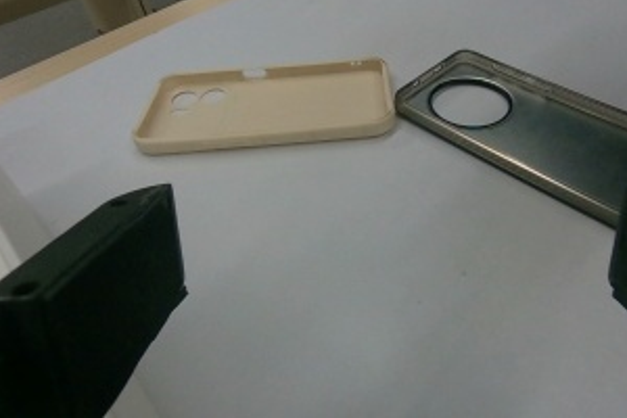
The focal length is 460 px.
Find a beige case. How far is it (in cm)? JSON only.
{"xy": [235, 109], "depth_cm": 31.4}
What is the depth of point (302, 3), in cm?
44.0
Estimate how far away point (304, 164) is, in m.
0.269
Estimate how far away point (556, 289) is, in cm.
19.7
